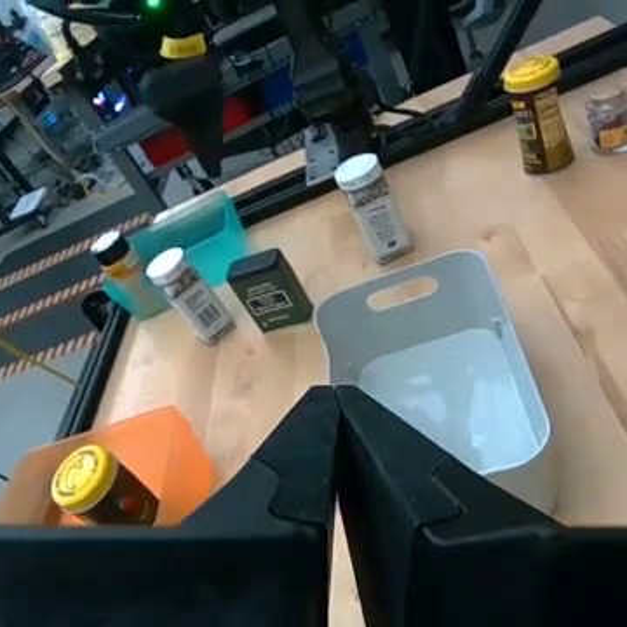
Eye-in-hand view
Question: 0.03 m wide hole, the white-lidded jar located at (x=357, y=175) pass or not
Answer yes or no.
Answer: no

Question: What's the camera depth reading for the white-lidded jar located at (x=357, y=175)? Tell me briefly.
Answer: Maybe 0.539 m.

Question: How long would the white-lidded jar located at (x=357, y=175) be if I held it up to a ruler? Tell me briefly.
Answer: 0.112 m end to end.

